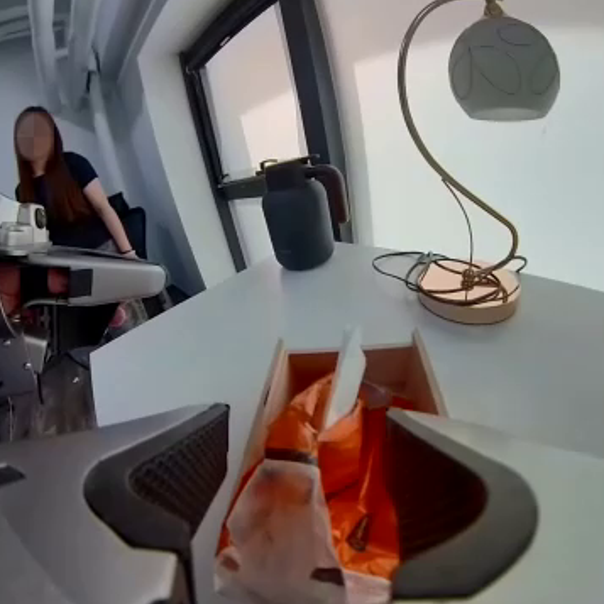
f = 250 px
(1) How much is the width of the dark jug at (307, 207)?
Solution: 16.3cm
